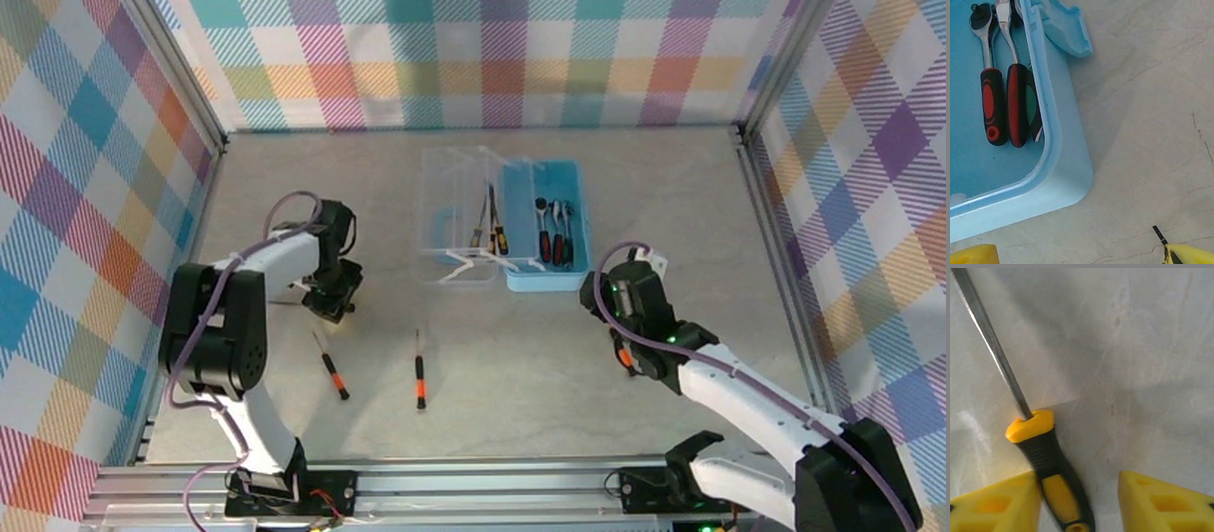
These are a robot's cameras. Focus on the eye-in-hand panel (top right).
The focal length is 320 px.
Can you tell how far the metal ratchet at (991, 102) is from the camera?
247 mm.
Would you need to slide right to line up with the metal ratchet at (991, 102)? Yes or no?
No.
